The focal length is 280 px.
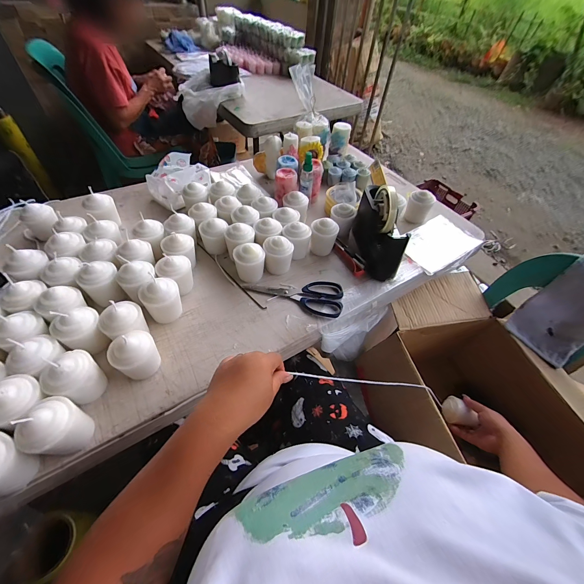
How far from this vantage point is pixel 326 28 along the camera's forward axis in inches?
83.60

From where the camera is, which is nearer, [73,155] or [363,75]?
[73,155]

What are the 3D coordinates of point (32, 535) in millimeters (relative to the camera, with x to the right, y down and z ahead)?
(-457, 430, 496)

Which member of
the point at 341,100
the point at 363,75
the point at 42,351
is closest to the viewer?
the point at 42,351

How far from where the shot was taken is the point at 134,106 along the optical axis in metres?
1.215

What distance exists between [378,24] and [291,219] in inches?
81.72

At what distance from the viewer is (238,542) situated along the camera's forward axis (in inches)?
8.59

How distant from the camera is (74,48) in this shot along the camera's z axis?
1019 mm

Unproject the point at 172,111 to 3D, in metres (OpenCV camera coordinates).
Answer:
(-0.574, -0.865, 1.353)

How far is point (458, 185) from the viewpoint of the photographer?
2.291m

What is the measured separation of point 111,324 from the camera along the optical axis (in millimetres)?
398

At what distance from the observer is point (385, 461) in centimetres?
27.4

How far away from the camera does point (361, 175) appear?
29.97 inches

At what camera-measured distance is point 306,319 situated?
19.52 inches

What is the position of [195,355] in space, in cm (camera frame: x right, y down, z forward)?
(-15.1, 10.0, 43.9)

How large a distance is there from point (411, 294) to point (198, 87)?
1.242m

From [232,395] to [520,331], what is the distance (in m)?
0.693

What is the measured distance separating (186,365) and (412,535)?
340 millimetres

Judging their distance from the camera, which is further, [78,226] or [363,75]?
[363,75]

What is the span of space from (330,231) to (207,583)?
20.31 inches

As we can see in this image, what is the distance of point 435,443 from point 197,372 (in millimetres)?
435

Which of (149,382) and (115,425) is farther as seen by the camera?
(149,382)

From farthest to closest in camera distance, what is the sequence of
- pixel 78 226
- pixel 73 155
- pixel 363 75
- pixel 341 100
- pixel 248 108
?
pixel 363 75
pixel 73 155
pixel 341 100
pixel 248 108
pixel 78 226
